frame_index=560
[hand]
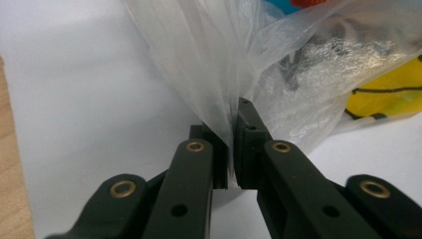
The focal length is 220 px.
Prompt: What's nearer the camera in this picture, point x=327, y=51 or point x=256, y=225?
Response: point x=256, y=225

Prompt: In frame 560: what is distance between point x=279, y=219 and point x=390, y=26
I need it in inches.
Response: 8

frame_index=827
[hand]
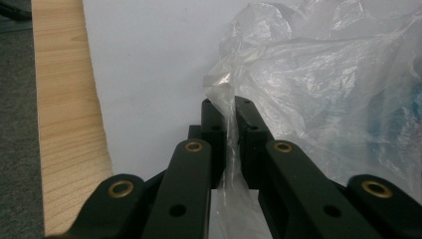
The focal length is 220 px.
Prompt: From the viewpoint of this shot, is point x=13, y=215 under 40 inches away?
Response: Yep.

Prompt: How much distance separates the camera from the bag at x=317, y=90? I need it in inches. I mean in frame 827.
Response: 6

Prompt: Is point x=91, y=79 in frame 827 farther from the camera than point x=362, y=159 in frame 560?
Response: Yep.

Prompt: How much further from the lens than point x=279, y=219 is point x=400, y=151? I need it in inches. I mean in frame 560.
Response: 3

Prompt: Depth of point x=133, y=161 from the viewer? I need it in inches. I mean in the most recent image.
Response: 5

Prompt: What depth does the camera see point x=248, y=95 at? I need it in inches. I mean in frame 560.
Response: 5

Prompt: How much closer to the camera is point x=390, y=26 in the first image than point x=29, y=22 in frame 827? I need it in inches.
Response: 30

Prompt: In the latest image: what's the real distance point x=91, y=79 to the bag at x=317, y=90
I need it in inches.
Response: 7

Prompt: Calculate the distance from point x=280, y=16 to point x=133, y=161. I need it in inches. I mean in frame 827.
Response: 6

